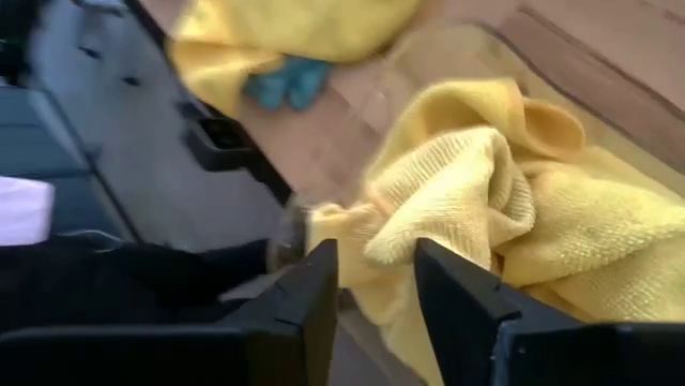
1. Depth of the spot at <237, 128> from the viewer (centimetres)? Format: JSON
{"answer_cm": 33.2}
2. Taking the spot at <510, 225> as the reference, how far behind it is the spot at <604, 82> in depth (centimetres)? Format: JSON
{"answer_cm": 5.2}
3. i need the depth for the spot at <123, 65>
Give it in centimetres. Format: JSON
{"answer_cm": 183.0}
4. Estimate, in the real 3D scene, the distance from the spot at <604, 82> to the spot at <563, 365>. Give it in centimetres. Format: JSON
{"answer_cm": 22.1}
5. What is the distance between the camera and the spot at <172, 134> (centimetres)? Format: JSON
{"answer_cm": 169.0}
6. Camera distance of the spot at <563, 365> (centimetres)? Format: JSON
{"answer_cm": 4.4}
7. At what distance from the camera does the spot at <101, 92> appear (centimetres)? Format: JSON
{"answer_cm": 196.9}
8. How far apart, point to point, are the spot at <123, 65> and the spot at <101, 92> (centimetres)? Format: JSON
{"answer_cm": 27.9}
